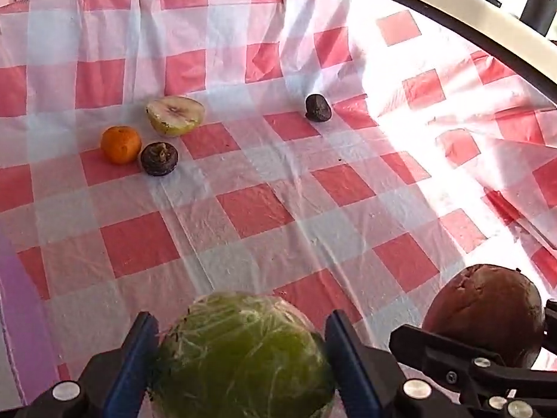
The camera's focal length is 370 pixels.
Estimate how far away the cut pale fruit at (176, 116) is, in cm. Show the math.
Actual size ≈ 6.1 cm
Edges: (148, 116), (204, 116)
Size in the image = 204 - 148 = 56 px
Depth = focal length * actual size / size in the image = 370 * 6.1 / 56 = 40.3 cm
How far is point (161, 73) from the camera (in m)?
0.40
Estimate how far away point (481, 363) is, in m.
0.11
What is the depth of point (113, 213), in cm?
32.3
